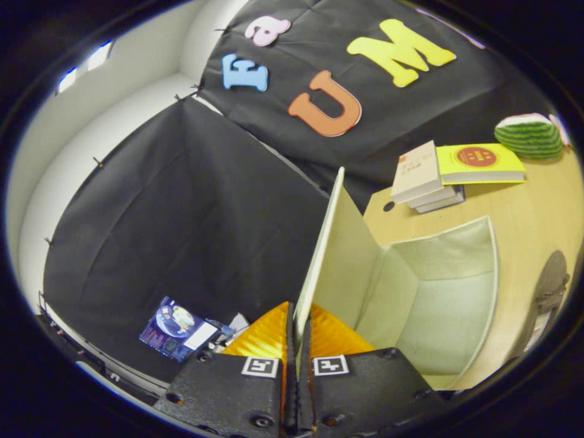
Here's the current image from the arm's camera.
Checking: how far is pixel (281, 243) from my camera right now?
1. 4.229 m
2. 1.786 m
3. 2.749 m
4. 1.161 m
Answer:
4
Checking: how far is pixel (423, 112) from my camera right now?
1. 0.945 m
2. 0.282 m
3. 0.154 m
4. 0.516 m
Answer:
4
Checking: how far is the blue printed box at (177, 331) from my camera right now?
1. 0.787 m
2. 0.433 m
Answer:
1
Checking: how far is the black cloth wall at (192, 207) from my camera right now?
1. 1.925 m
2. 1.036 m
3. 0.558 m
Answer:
2
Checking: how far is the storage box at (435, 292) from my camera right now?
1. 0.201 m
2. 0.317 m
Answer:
2
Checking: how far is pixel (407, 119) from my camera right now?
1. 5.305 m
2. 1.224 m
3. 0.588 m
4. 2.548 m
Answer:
3
